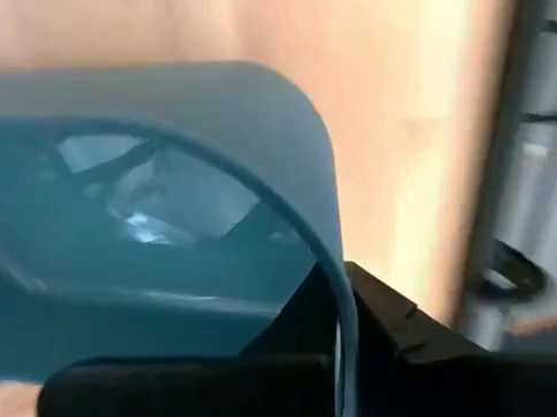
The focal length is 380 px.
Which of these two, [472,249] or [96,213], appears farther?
[472,249]

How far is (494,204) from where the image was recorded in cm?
25.2

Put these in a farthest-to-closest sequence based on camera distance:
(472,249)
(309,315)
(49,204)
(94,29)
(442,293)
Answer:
(442,293) → (472,249) → (49,204) → (94,29) → (309,315)

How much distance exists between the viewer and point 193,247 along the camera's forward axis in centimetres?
20.1

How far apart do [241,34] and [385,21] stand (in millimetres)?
78

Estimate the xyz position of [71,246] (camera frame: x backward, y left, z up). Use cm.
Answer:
(-19.8, 10.7, -2.0)

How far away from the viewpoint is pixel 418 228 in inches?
10.45

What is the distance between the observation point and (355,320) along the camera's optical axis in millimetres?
76

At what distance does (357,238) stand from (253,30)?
0.146m

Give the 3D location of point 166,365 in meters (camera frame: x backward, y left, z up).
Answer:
(-0.035, 0.010, -0.014)

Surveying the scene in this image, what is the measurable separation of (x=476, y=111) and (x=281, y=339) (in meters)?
0.229

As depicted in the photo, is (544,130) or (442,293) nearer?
(544,130)

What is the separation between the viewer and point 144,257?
0.662 feet

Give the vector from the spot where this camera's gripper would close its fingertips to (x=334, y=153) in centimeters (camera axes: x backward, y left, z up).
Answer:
(-11.6, -1.8, 5.2)

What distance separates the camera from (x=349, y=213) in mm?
246

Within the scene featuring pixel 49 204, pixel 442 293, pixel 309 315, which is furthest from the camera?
pixel 442 293

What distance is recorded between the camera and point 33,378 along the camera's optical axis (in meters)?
0.168

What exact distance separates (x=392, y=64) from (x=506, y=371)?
204mm

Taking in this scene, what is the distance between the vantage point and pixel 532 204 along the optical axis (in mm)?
271

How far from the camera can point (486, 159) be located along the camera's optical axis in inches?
9.82

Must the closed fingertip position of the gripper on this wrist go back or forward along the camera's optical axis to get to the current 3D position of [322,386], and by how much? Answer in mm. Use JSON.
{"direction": "back", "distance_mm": 73}

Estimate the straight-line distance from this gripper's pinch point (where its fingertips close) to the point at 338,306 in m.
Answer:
0.029

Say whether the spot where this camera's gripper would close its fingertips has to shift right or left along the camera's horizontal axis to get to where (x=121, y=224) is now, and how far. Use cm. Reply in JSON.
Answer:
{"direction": "left", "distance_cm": 9.8}

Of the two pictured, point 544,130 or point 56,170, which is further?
point 544,130

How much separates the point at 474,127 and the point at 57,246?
0.255 meters

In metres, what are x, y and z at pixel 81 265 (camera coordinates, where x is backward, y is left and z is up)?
(-0.201, 0.103, -0.030)
